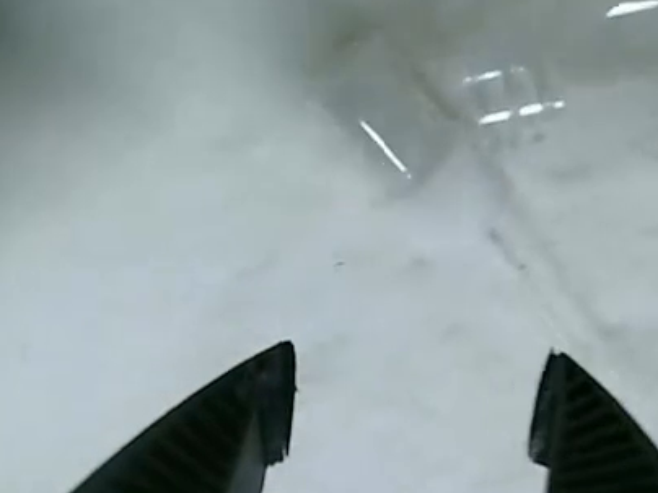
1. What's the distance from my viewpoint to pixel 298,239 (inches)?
7.0 in.
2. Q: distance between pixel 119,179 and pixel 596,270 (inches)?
4.6 in.
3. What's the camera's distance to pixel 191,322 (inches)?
7.2 in.
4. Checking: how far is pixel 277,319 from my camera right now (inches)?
7.3 in.
